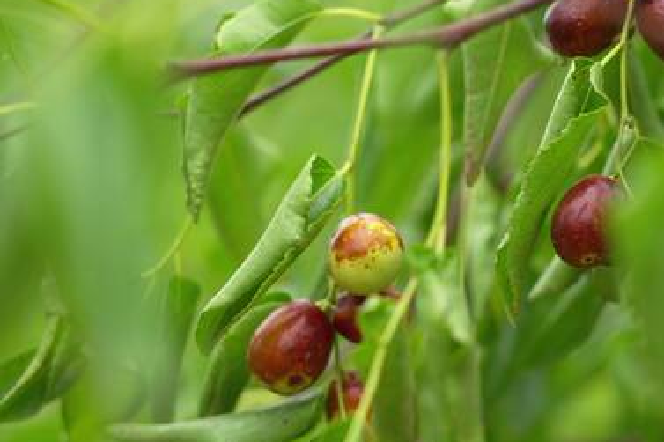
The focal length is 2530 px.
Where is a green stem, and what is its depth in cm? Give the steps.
Pixel: (442, 155)
Endpoints: (439, 252), (446, 53)
Size in pixels = √((446 − 439)² + (252 − 53)²) = 199 px
True size ≈ 4.6 cm
Distance = focal length × true size ÷ size in pixels = 2530 × 4.6 ÷ 199 = 58.5 cm
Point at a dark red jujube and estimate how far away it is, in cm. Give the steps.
Pixel: (291, 347)
Endpoints: (268, 388), (316, 307)
Size in pixels = √((316 − 268)² + (388 − 307)²) = 94 px
True size ≈ 2.1 cm
Distance = focal length × true size ÷ size in pixels = 2530 × 2.1 ÷ 94 = 56.5 cm
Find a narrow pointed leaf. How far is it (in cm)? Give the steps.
Pixel: (546, 178)
Endpoints: (506, 300), (587, 66)
Size in pixels = √((587 − 506)² + (300 − 66)²) = 248 px
True size ≈ 5.3 cm
Distance = focal length × true size ÷ size in pixels = 2530 × 5.3 ÷ 248 = 54.1 cm
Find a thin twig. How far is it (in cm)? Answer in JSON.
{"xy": [365, 36], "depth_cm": 62.8}
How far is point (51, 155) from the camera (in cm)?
45.5
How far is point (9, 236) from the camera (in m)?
0.463
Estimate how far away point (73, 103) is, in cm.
46.3
